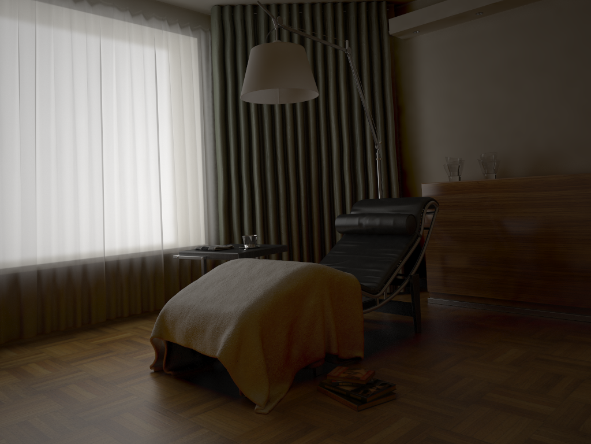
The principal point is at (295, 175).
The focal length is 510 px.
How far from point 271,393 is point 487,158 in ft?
7.62

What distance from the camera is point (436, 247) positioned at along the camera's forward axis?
377 cm

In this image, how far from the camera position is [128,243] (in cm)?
373

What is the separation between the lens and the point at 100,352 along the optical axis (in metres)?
2.92

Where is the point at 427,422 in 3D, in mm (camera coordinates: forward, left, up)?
(1840, -476, -888)

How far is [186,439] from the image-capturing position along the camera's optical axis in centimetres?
179

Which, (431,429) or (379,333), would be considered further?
(379,333)

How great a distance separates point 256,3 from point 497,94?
82.0 inches

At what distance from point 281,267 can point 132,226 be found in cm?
174

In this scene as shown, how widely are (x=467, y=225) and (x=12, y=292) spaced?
3026 mm

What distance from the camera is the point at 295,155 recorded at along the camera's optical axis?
14.1ft

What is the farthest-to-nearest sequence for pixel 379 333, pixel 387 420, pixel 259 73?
pixel 379 333, pixel 259 73, pixel 387 420

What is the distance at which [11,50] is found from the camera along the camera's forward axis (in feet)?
10.6

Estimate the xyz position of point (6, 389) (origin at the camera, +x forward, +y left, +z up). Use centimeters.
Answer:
(239, 135, -100)

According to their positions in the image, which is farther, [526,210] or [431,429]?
[526,210]

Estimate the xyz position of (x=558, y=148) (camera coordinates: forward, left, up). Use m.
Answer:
(3.60, -1.85, 0.20)

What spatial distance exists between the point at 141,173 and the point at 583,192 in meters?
3.01

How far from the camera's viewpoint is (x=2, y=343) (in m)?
3.06

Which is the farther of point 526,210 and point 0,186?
point 526,210

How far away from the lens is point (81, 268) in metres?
3.46

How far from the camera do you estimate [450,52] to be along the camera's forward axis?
4.16m

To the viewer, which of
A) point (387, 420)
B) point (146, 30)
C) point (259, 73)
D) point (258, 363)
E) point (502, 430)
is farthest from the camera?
point (146, 30)

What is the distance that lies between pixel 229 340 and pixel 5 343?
1.98 m
